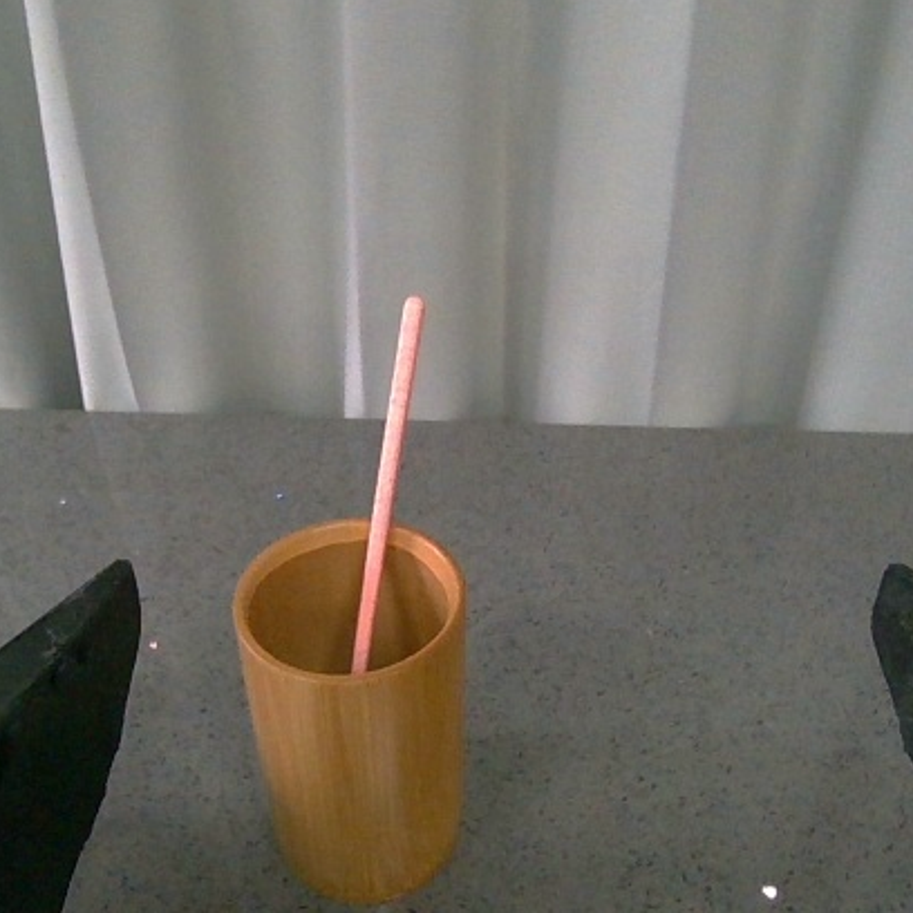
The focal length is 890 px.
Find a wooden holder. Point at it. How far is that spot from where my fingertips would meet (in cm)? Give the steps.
Where the fingertips would meet: at (486, 587), depth ≈ 10.0 cm
Wooden holder: at (359, 750), depth ≈ 29.9 cm
Ahead = object depth − fingertip depth = 29.9 − 10.0 = 19.9 cm
Right of the fingertips ≈ -2.7 cm
Down from the fingertips ≈ 10.0 cm
Straight-line distance = √(ahead² + right² + down²) = √(19.9² + (-2.7)² + 10.0²) = 22.4 cm
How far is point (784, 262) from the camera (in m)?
0.598
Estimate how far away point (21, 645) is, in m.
0.082
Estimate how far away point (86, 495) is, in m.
0.588
